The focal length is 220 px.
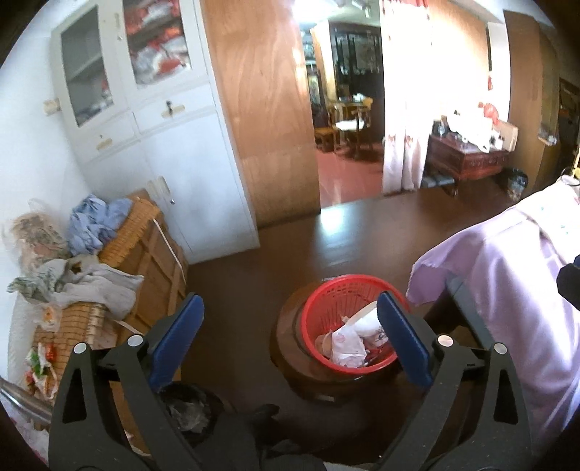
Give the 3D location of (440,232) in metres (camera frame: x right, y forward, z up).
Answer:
(1.031, 1.280, -0.004)

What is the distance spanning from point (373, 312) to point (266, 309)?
754 millimetres

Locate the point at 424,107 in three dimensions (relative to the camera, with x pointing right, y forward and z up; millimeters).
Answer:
(1084, 1357, 1004)

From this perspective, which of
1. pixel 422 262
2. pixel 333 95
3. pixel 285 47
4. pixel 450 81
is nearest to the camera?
pixel 422 262

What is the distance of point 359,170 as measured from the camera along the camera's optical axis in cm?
240.1

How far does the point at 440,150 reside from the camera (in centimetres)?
146.9

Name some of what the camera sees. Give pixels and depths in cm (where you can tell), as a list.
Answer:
- round dark wooden stool (286, 337): 52.5 cm
- red mesh basket (327, 297)
- bag (189, 409)
- open doorway (344, 127): 278.9 cm
- white cabinet (163, 145): 84.8 cm

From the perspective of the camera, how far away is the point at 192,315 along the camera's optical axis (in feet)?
0.319

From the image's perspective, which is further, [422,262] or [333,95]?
[333,95]

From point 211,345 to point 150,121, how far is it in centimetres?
106.4

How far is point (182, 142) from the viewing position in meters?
0.870

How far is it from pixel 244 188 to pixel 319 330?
0.963m

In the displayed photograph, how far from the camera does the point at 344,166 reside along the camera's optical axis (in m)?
2.526

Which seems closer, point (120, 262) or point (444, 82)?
point (120, 262)

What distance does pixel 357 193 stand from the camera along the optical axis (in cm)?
203.6

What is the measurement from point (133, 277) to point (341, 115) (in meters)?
3.298

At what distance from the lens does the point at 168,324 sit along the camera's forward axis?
0.260 ft

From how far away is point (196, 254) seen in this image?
1.296 m
